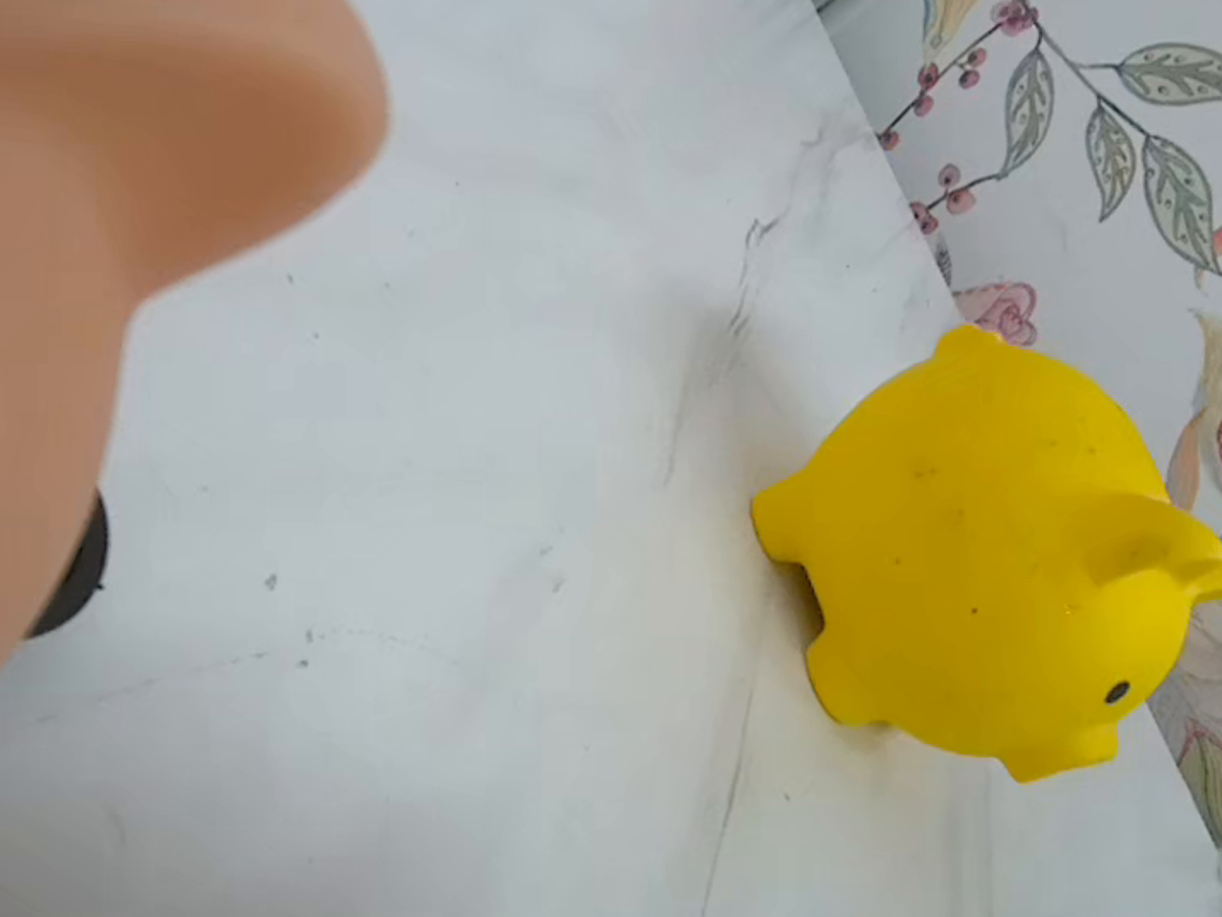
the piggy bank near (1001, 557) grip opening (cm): 11.0
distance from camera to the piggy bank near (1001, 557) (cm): 29.8
